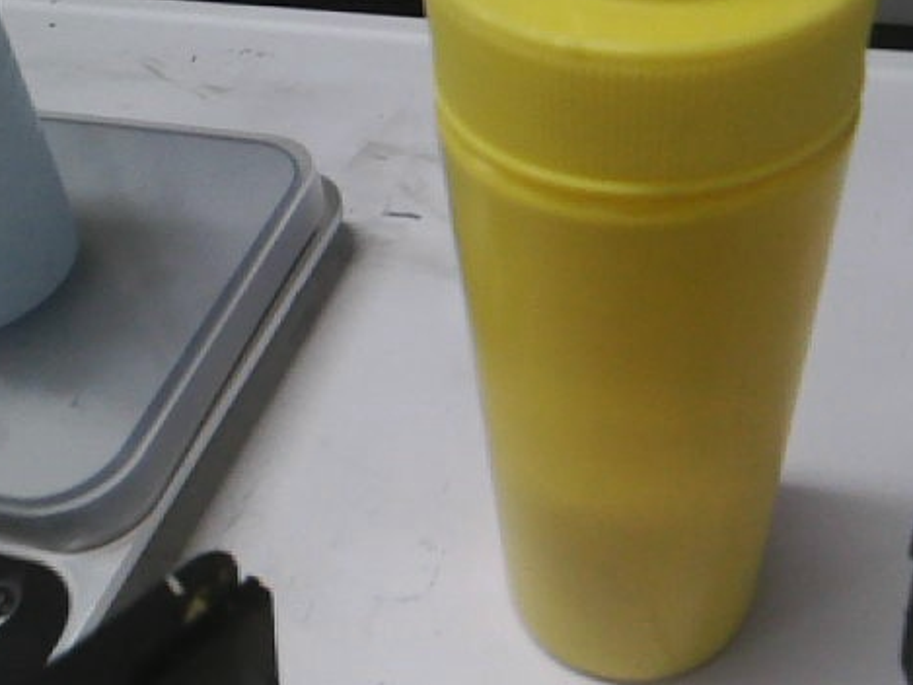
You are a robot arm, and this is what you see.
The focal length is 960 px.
Going to the cup seen at [10, 218] after the bottle seen at [651, 67], would the gripper head left or right? Answer: Left.
Measuring horizontal pixel position from the image's left edge, is the cup seen at [10, 218] nearer to that edge than the bottle seen at [651, 67]? Answer: Yes.
If they were matching objects, which would take up fewer pixels in this wrist-camera shot, the cup seen at [10, 218] or the bottle seen at [651, 67]? Answer: The cup.
To slide the scale seen at [88, 407] toward the centre of the photo, which side of it should I push, right or left? Answer: Left.
By the rule that equal-sized things look smaller with distance, which of two equal-sized objects at these positions would seem smallest, the bottle seen at [651, 67] or the cup seen at [10, 218]? Answer: The cup.
